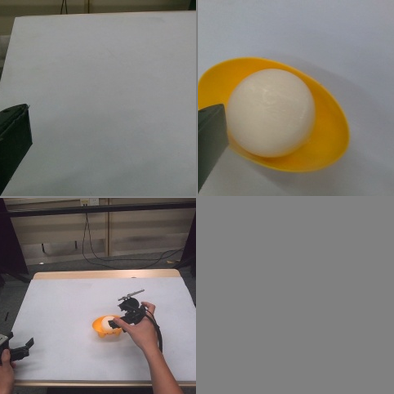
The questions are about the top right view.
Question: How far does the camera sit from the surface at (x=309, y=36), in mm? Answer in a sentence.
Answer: From the lens, the surface at (x=309, y=36) is about 214 millimetres away.

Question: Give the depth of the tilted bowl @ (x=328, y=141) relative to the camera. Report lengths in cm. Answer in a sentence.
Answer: The range from the camera to the tilted bowl @ (x=328, y=141) is 16.3 centimetres.

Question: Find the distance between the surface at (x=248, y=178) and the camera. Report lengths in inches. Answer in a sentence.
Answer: The range from the camera to the surface at (x=248, y=178) is 6.7 inches.

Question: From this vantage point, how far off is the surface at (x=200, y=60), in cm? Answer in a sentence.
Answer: The surface at (x=200, y=60) has a depth from the camera of 22.3 centimetres.

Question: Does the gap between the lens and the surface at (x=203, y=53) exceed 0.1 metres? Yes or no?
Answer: Yes

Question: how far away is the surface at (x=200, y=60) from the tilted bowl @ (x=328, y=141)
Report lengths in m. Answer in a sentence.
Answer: The estimated distance from the surface at (x=200, y=60) to the tilted bowl @ (x=328, y=141) is 0.184 metres.

